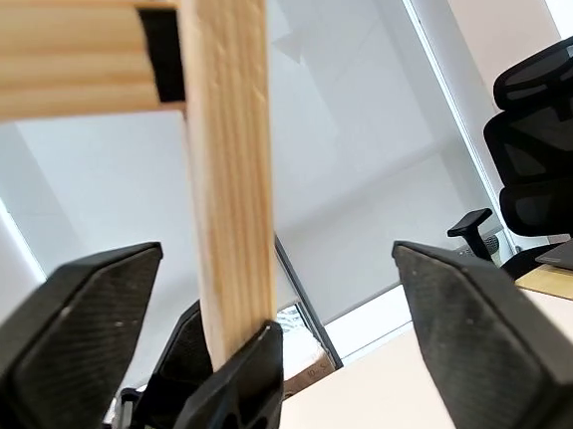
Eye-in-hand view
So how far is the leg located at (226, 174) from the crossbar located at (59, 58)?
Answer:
~1.7 in
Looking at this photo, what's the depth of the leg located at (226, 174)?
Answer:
~3.0 in
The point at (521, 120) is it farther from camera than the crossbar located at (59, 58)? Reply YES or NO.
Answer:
YES
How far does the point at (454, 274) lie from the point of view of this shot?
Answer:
~2.8 in
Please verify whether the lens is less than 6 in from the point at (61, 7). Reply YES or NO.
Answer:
YES
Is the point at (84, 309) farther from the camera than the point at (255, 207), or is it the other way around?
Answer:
The point at (255, 207)
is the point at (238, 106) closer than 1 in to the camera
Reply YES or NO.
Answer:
NO
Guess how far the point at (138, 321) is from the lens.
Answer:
~3.0 in
